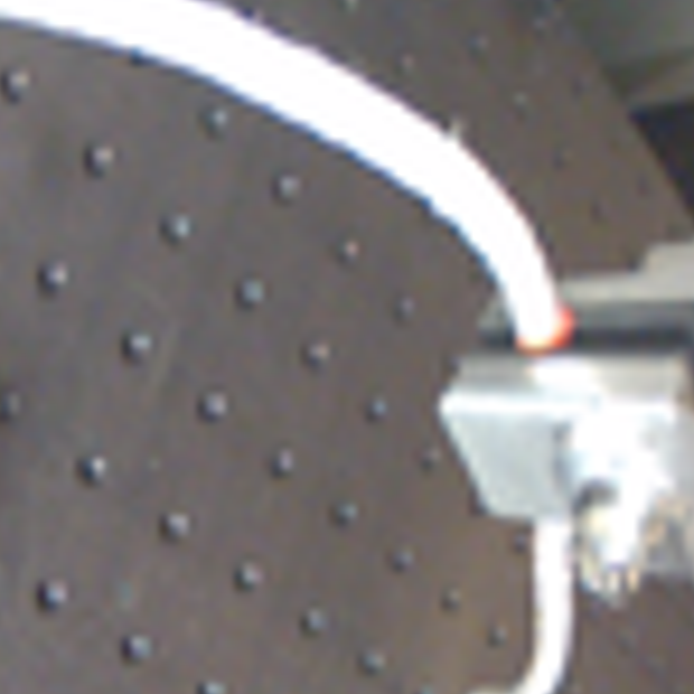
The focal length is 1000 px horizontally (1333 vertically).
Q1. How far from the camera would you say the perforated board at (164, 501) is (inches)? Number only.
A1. 9.5

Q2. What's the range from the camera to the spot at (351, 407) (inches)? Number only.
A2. 11.1

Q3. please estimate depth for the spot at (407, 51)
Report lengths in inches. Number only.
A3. 11.8

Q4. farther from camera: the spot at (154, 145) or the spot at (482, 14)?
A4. spot at (482, 14)

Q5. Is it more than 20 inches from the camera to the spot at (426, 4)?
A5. no

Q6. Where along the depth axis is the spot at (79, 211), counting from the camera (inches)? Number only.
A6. 9.0

